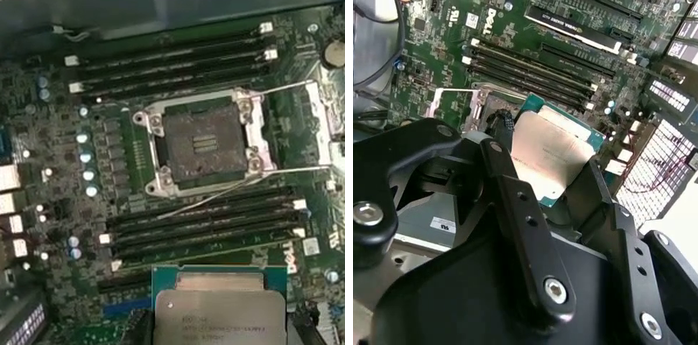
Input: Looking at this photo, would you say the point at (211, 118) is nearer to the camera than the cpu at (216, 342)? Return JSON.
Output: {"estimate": false}
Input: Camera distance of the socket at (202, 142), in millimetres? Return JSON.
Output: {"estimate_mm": 359}
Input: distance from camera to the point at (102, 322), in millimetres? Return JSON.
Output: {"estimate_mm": 370}
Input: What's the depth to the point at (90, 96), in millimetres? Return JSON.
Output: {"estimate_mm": 356}
